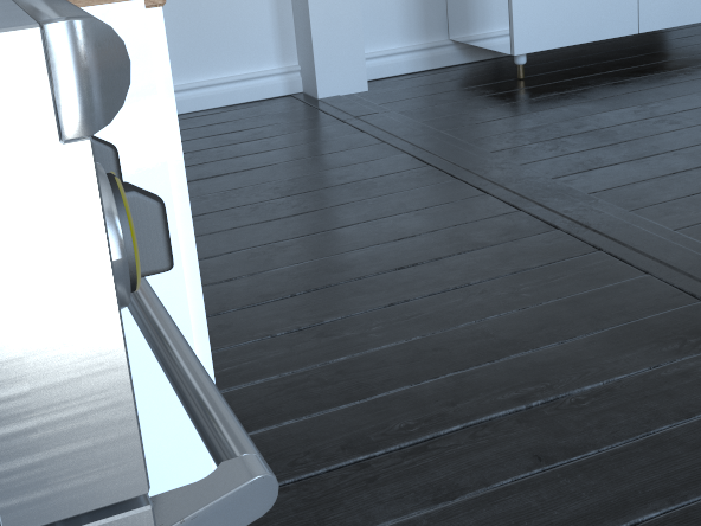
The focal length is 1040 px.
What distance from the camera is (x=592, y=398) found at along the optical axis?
184 cm

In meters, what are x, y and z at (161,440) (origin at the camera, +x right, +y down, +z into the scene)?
(-0.21, 0.20, 1.19)

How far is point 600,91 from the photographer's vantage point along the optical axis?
153 inches

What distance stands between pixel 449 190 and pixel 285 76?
5.13ft

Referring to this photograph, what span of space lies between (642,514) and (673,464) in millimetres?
140

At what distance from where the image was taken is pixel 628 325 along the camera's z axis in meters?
2.08

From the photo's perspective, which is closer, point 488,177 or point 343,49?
point 488,177

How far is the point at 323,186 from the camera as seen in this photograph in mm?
3106

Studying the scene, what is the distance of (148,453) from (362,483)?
55 centimetres

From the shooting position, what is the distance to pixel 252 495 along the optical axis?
1.51 feet

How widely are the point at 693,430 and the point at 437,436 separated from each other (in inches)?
16.2

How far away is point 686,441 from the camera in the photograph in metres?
1.69

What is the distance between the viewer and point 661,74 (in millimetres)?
4070

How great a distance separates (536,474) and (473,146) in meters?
1.85

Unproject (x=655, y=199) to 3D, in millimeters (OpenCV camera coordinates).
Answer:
(801, -167, 2737)

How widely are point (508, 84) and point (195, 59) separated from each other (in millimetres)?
1265

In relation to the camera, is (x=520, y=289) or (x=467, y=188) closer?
(x=520, y=289)

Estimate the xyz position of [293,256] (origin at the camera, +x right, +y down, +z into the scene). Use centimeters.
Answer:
(-14, -2, 260)

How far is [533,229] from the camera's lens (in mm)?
2621

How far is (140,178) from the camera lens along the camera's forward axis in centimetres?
109

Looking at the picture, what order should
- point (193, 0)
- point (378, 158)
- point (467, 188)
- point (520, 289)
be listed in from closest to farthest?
point (520, 289) < point (467, 188) < point (378, 158) < point (193, 0)

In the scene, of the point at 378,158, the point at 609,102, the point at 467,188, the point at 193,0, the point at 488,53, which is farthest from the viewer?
the point at 488,53
